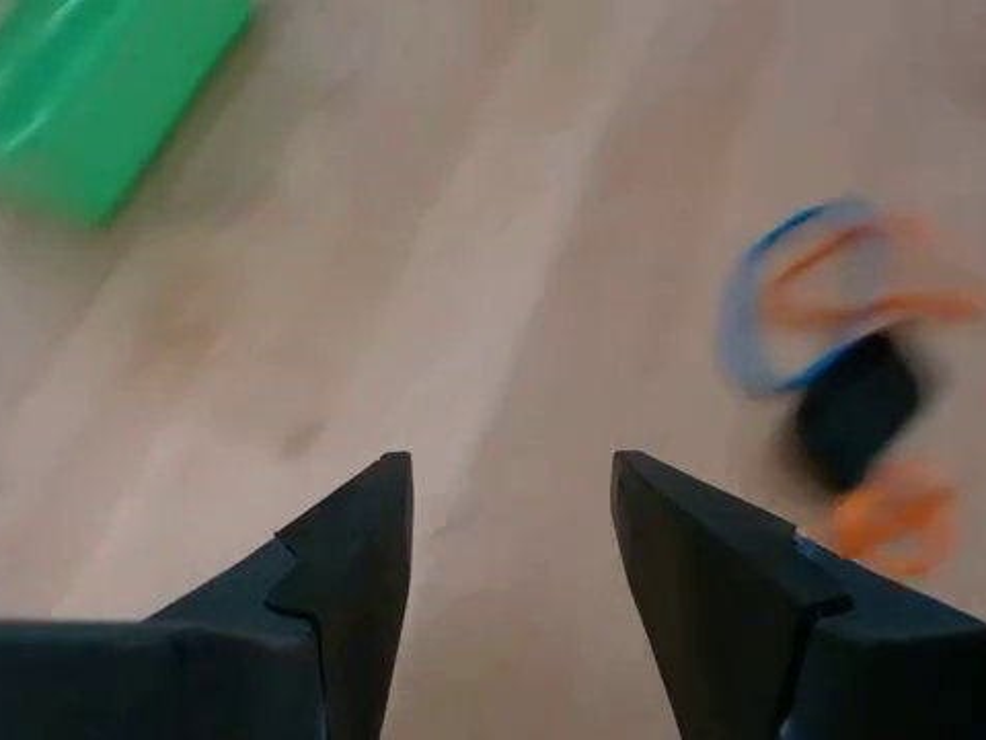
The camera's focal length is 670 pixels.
### In the left-right direction, how far is the green basket @ x=56, y=130 from the fingers, in millimetres?
Left by 124 millimetres.

### Compute the distance along the gripper's forward axis from the finger tips to the green basket @ x=56, y=130. (Unit: millimetres)
106 millimetres.

